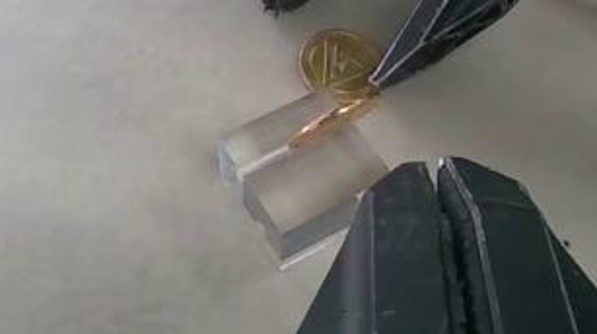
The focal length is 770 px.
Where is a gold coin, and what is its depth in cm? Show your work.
Location: (339, 61)
Endpoints: (302, 52), (371, 73)
Size in pixels = sqrt((371 - 302)^2 + (73 - 52)^2) = 72 px
True size ≈ 2.0 cm
Distance = focal length * true size / size in pixels = 770 * 2.0 / 72 = 21.4 cm
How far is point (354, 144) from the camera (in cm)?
18.6
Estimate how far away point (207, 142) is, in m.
0.189
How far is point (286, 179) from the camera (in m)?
0.177
